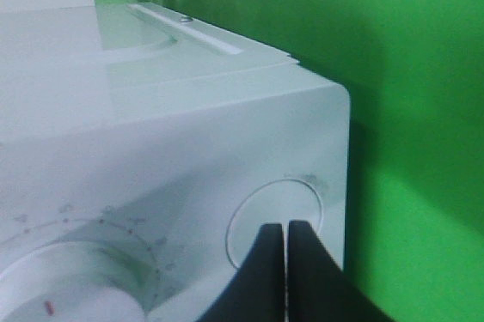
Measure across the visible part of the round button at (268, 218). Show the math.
Actual size ≈ 3.4 cm
Edges: (226, 238), (318, 195)
Apparent size = √((318 − 226)² + (238 − 195)²) = 102 px
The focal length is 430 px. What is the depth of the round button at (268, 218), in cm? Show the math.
Depth = focal length × actual size / apparent size = 430 × 3.4 / 102 = 14.3 cm
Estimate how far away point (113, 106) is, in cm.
11.9
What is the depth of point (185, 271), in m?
0.130
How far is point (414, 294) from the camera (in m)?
0.148
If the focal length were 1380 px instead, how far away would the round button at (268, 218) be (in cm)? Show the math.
Depth = focal length × actual size / apparent size = 1380 × 3.4 / 102 = 46.0 cm
